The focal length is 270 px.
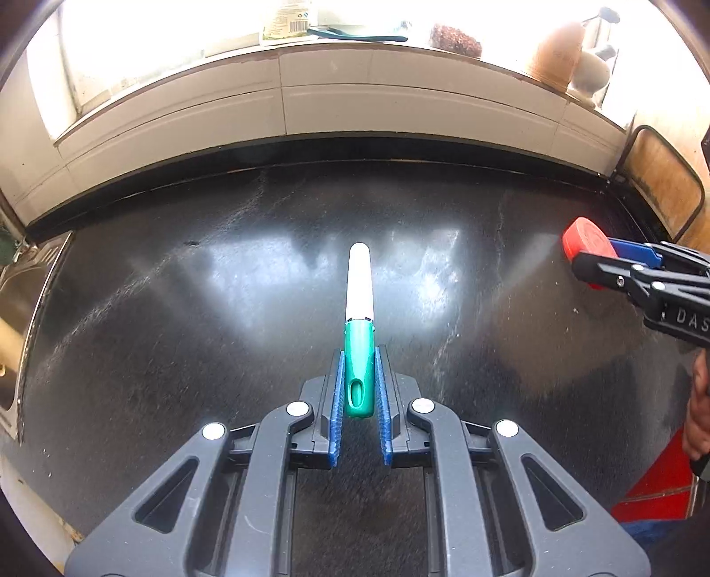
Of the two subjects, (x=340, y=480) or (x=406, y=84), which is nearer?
(x=340, y=480)

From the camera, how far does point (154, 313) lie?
21.8cm

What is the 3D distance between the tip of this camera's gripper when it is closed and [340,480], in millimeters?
103

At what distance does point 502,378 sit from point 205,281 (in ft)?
0.95

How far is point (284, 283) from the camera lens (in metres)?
0.24

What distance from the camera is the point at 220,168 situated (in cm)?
33.8

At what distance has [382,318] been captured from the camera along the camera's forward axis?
22.8 centimetres

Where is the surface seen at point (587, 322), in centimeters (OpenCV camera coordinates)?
(26.8, 3.9, 22.9)

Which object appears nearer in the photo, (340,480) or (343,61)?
(340,480)

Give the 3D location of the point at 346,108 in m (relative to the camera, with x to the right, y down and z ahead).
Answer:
(-0.013, -0.239, 0.306)

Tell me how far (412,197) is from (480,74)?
8.48 inches

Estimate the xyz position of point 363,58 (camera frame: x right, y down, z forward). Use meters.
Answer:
(0.009, -0.281, 0.245)

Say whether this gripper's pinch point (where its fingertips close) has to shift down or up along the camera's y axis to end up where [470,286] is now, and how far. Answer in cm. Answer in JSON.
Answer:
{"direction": "up", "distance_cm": 3.6}

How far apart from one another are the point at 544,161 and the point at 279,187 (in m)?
0.44

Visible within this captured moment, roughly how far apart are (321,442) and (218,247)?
25.7 cm

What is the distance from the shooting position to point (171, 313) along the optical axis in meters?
0.22

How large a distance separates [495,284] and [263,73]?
0.37 metres

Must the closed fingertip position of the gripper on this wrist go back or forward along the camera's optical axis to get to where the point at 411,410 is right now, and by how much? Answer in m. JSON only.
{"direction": "back", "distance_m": 0.054}

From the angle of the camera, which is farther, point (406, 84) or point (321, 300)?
point (406, 84)

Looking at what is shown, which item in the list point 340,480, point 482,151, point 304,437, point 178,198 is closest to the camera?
point 304,437

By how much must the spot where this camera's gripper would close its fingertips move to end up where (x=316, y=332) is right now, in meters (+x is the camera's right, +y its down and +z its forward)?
(-0.032, 0.001, 0.088)

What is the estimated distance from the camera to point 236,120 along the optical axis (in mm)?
295

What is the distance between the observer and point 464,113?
0.31m

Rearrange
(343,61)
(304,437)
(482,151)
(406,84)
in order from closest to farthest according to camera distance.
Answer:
(304,437) < (343,61) < (406,84) < (482,151)

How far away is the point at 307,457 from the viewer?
6.4cm

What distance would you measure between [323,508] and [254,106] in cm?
43.2

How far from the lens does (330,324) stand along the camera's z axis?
0.730ft
